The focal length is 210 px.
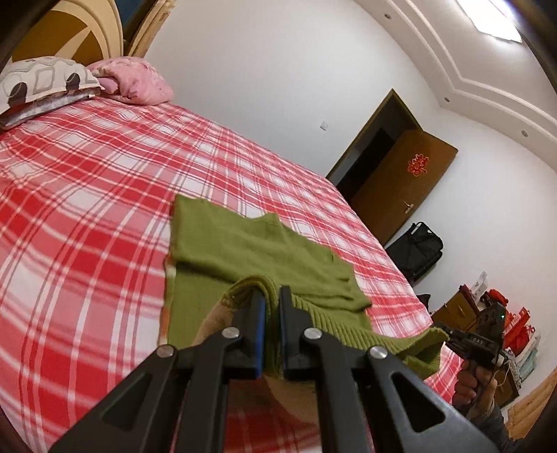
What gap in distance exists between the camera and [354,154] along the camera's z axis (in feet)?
13.17

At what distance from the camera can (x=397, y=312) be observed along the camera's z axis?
53.9 cm

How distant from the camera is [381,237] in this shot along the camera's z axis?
2.51 meters

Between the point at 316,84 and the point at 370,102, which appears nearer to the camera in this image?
the point at 316,84

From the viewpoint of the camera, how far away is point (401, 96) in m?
1.92

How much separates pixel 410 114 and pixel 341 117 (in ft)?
3.85

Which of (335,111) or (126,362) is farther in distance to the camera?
(335,111)

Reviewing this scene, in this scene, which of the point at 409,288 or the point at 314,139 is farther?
the point at 314,139

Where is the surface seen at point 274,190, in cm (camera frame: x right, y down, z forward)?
(1.0, -15.9, 71.9)

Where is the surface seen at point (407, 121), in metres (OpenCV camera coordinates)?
(2.004, -1.700, 2.321)

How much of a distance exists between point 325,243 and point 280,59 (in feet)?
6.31

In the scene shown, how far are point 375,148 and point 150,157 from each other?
4450 millimetres

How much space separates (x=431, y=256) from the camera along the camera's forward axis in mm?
1804

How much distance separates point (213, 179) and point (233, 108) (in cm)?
167.9

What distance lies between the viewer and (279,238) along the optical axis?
0.46 meters

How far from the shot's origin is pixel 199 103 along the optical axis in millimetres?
1629

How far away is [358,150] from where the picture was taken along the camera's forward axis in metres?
3.97

